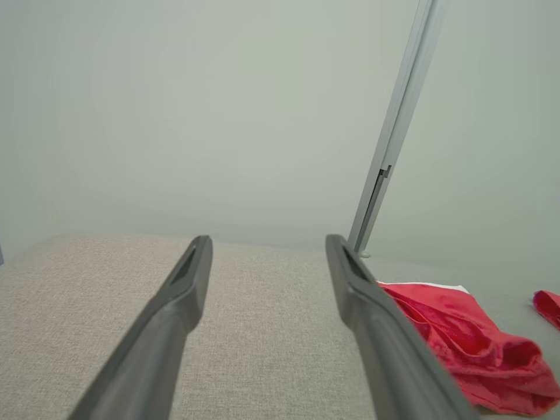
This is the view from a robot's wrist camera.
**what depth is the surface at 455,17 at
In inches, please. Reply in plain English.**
From the lens, the surface at 455,17 is about 25.7 in away.

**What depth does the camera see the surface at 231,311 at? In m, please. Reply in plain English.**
From where the picture was taken, the surface at 231,311 is about 0.313 m away.

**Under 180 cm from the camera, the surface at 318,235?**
yes

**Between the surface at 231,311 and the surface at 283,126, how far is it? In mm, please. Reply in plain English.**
The surface at 283,126 and the surface at 231,311 are 494 mm apart.

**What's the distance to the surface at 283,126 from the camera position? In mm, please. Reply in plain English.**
The surface at 283,126 has a depth from the camera of 692 mm.

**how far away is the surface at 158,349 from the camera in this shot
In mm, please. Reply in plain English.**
The range from the camera to the surface at 158,349 is 60 mm.

